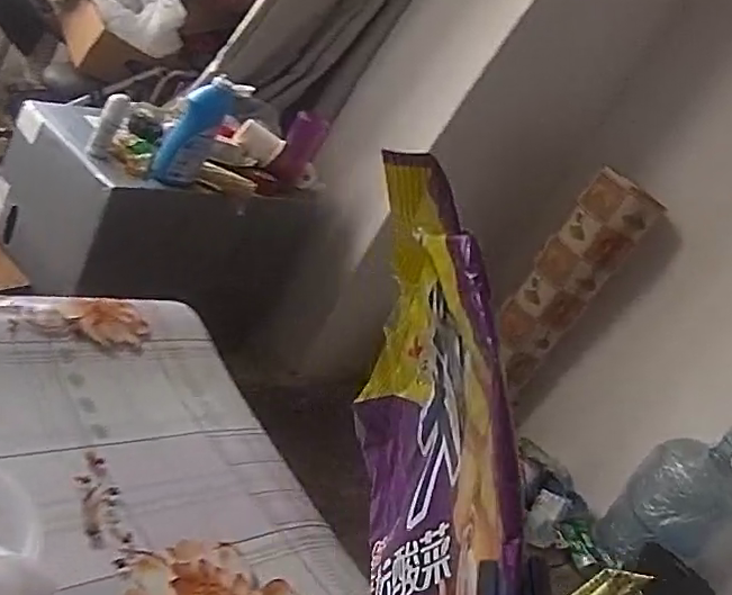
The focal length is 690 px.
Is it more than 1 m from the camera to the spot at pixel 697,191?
yep
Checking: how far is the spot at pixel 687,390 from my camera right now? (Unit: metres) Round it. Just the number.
1.7
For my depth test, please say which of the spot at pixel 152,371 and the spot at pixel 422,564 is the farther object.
spot at pixel 152,371
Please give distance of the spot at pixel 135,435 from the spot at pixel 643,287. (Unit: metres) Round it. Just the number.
1.6
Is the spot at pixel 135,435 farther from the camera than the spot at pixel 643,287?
nope
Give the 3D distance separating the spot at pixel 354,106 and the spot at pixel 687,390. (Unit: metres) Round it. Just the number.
1.1
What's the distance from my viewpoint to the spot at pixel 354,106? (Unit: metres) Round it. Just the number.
1.6
